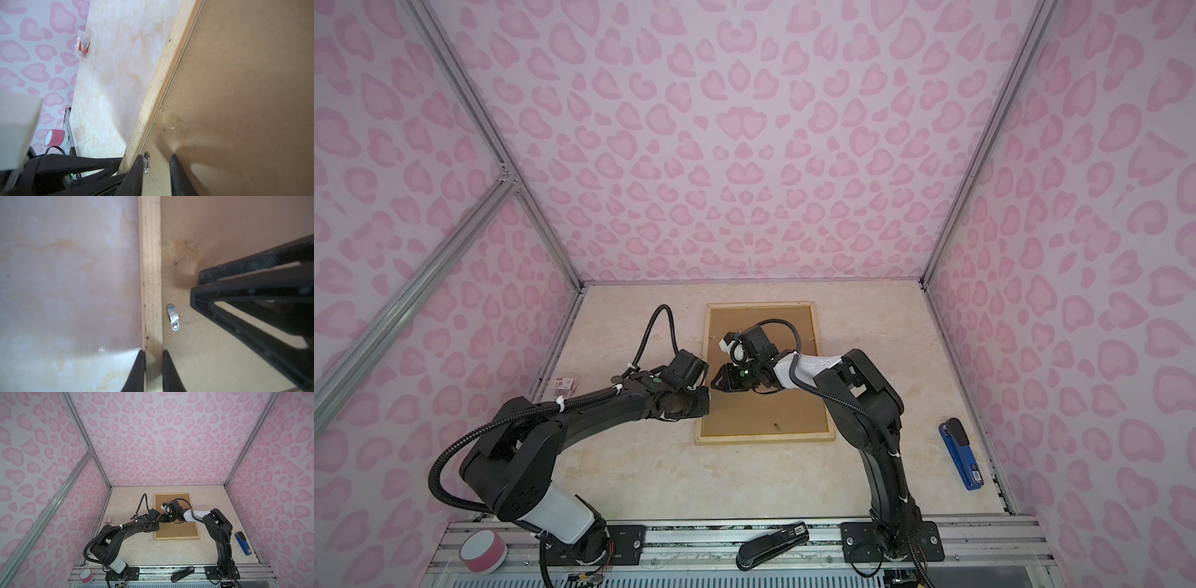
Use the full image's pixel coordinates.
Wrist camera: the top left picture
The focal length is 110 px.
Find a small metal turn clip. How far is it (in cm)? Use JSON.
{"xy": [146, 158], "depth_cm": 12.1}
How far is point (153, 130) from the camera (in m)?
0.116
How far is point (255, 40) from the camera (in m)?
0.065
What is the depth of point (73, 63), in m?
0.472
